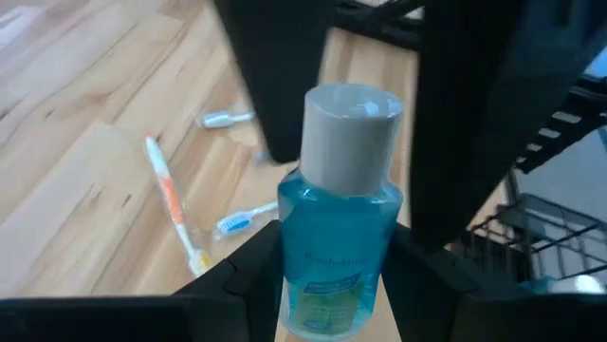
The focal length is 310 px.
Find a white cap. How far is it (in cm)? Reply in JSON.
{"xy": [353, 110], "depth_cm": 6.8}
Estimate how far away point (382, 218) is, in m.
0.08
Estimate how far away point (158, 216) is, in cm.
29.1
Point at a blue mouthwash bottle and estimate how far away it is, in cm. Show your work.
Location: (340, 199)
Edges: (279, 211), (396, 213)
Span in the image = √((396 - 279)² + (213 - 211)²) = 117 px
True span ≈ 3.2 cm
Distance = focal length × true span / span in the image = 310 × 3.2 / 117 = 8.5 cm
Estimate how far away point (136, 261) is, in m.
0.27
